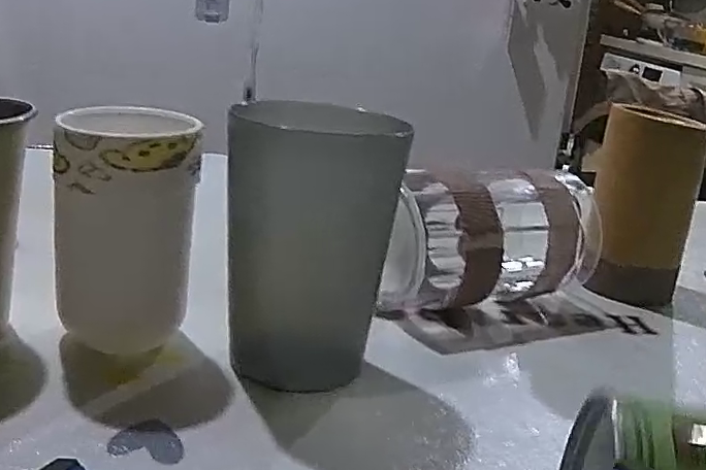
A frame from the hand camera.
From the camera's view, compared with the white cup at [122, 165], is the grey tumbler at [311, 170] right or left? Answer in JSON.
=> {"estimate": "right"}
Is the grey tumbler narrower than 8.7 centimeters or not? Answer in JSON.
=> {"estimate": true}
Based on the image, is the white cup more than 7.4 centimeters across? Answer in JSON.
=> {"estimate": false}
